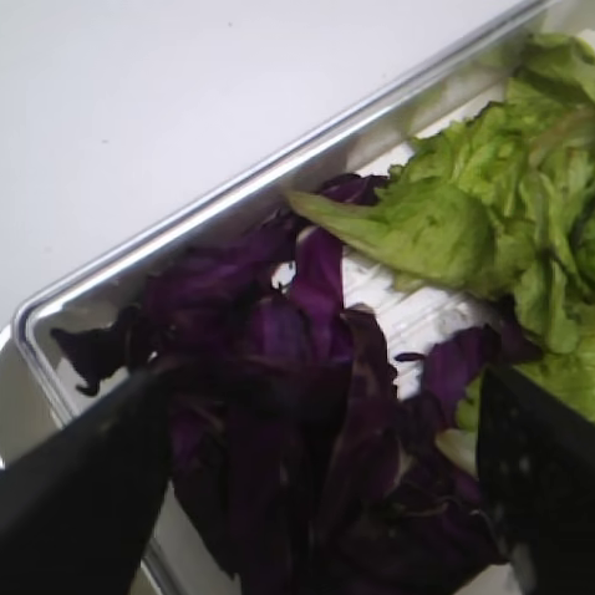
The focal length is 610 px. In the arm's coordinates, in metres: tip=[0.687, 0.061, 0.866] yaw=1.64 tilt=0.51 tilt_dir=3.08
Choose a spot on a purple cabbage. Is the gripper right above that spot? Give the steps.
Purple cabbage: pixel (295, 411)
Spot straight below the gripper: (312, 396)
Offset right in the picture ≈ -0.004 m
Offset up in the picture ≈ -0.004 m
Picture right, in the arm's axes = (cos(yaw), sin(yaw)) = (cos(1.64), sin(1.64)) = (-0.069, 0.998)
Picture up, in the arm's axes = (-sin(yaw), cos(yaw)) = (-0.998, -0.069)
Move = offset right × picture right + offset up × picture up = -0.004 × (-0.069, 0.998) + (-0.004) × (-0.998, -0.069) = (0.004, -0.004) m
Goal = tip + move = (0.687, 0.061) + (0.004, -0.004) = (0.691, 0.057) m
Length of the move = √(0.004² + (-0.004)²) = 0.006 m
Lined up (within 0.02 m)? 0.006 < 0.02, so yes
